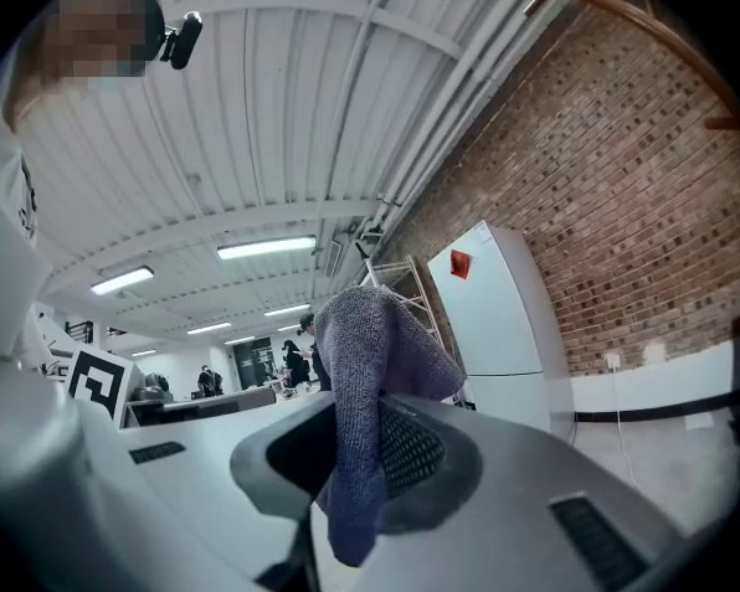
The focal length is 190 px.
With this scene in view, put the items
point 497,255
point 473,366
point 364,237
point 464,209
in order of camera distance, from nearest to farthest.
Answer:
point 497,255 < point 473,366 < point 464,209 < point 364,237

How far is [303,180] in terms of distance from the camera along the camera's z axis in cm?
179.1

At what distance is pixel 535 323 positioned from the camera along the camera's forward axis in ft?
2.601

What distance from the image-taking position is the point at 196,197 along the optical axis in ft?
4.529

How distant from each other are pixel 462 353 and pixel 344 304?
1302 millimetres

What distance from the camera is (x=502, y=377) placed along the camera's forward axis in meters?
0.907

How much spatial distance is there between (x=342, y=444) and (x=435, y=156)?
208.0cm

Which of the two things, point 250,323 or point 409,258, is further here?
point 250,323

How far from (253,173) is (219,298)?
291.2 centimetres

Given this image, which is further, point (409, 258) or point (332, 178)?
point (409, 258)

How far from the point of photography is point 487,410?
1.010m

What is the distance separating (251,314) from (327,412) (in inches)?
197.41

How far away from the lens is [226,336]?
408.1 cm

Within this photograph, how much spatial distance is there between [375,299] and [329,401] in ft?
0.193

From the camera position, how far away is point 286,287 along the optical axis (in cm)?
390.5

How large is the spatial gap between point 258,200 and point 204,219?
2.214 feet

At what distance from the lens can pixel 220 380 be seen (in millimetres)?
3502

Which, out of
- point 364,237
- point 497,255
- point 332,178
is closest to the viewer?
point 497,255

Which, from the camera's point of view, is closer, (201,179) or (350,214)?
(201,179)

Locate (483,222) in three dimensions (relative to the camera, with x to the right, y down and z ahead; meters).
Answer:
(0.607, -0.391, 0.892)

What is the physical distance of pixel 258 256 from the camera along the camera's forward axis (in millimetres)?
2788

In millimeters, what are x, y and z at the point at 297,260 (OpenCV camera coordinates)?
(-1350, -676, 3334)

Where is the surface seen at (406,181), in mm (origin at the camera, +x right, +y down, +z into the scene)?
(397, -1214, 1819)
